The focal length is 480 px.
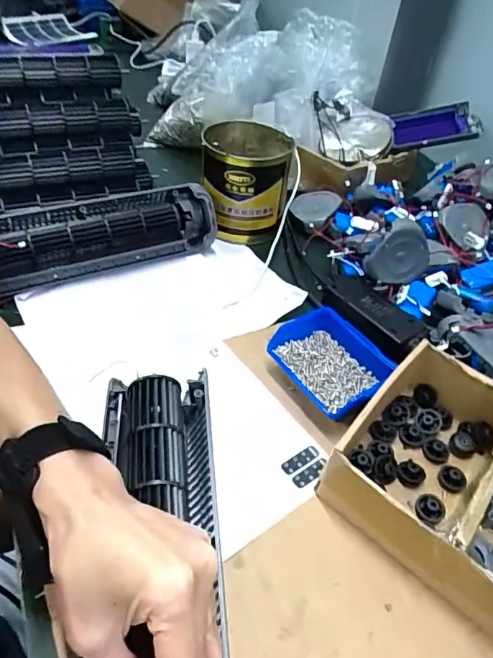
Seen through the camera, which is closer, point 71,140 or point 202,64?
point 71,140

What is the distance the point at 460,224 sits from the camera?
652 mm

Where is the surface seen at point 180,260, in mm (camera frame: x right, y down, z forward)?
(-83, -86, 597)

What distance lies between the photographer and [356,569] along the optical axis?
360mm

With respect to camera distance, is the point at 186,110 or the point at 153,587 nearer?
the point at 153,587

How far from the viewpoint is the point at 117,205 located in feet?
1.890

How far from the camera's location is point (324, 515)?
0.388m

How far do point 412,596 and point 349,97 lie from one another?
2.391 ft

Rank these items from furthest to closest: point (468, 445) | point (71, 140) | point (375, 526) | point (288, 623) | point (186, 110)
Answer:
point (186, 110)
point (71, 140)
point (468, 445)
point (375, 526)
point (288, 623)

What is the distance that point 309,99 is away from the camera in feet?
2.181

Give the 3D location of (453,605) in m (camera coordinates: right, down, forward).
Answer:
(0.150, 0.200, 0.344)

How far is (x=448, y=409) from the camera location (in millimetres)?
466

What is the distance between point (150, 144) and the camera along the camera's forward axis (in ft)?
2.548

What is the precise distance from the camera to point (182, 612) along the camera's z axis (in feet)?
0.715

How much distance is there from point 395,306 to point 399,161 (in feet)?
1.037

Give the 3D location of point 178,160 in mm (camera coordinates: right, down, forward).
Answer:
(-108, -266, 753)

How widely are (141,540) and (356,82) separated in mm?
829

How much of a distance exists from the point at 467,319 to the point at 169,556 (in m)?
0.430

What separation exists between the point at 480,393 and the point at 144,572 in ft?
1.112

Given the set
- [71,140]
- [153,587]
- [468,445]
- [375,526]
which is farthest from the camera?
[71,140]

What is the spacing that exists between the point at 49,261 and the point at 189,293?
0.167 m

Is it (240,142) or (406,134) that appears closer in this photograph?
(240,142)

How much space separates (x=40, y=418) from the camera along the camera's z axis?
0.281 meters
